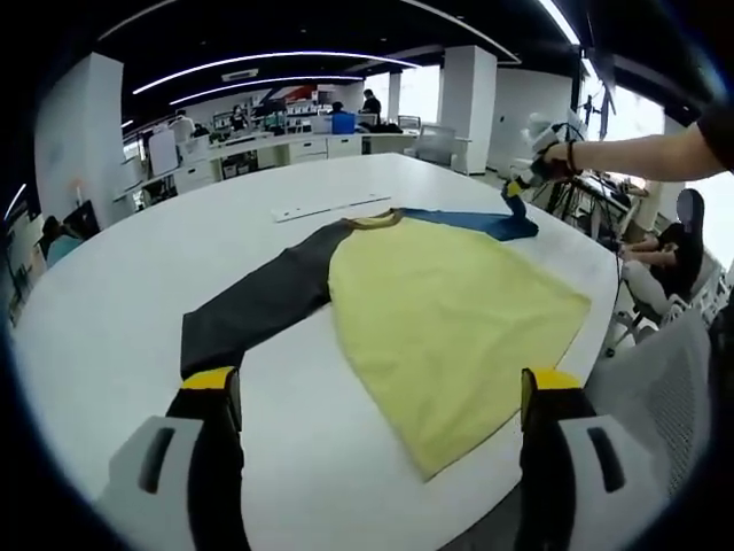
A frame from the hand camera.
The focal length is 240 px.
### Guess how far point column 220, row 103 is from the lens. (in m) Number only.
4.213

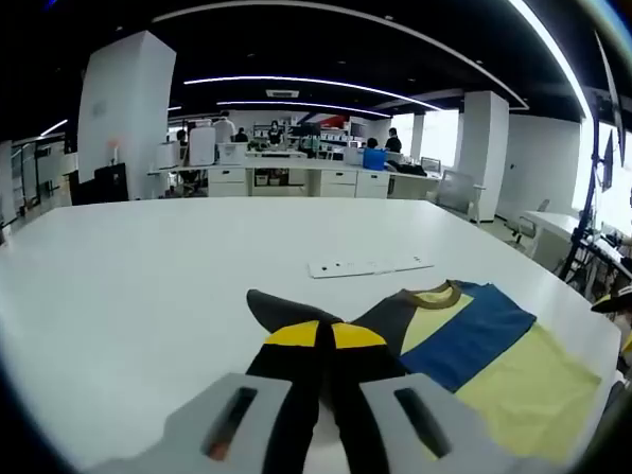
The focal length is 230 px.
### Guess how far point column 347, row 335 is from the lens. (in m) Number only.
0.096

